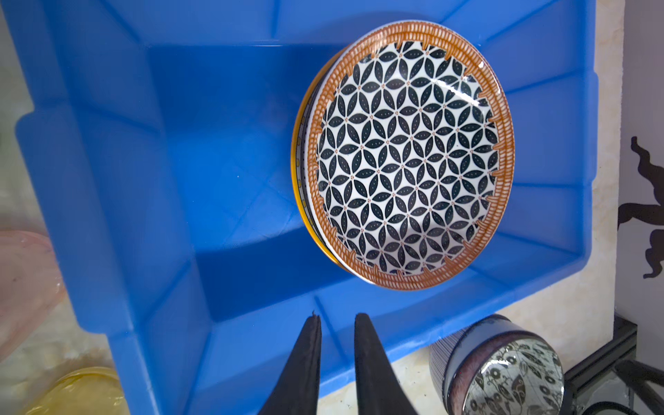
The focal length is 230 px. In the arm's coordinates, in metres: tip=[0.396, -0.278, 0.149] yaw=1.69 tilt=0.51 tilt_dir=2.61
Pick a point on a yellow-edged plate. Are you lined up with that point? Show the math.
Yellow-edged plate: at (295, 158)
Where the gripper would land: (287, 247)
Gap right in the image ≈ 0.001 m
Gap up in the image ≈ 0.074 m
Image right, in the arm's axes = (cos(yaw), sin(yaw)) = (cos(1.69), sin(1.69)) = (-0.119, 0.993)
Image up, in the arm's axes = (-sin(yaw), cos(yaw)) = (-0.993, -0.119)
Move = gap right × image right + gap up × image up = 0.001 × (-0.119, 0.993) + 0.074 × (-0.993, -0.119) = (-0.074, -0.008) m
Target = tip + move = (0.396, -0.278) + (-0.074, -0.008) = (0.322, -0.286) m
Distance to move = √((-0.074)² + (-0.008)²) = 0.074 m
Lined up (within 0.02 m)? 0.074 ≥ 0.02, so no
